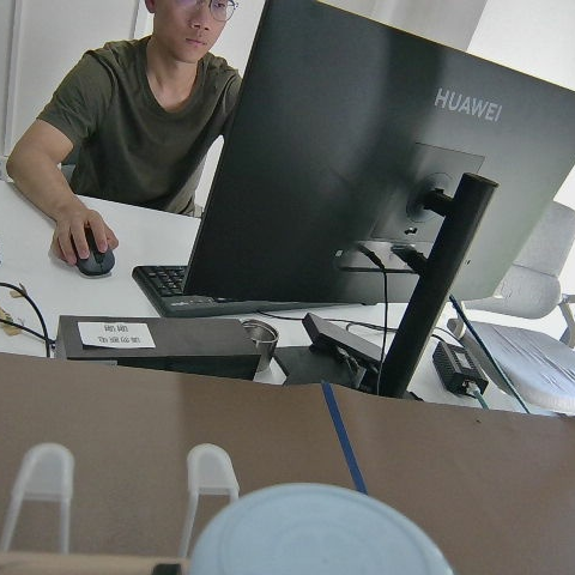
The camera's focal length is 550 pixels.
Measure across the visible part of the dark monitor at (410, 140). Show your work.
Real size ≈ 31.4 cm
Endpoints: (364, 301), (439, 44)
Apparent size = √((439 − 364)² + (301 − 44)²) = 268 px
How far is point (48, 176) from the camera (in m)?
1.032
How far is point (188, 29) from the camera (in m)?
1.128
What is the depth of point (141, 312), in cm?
81.1
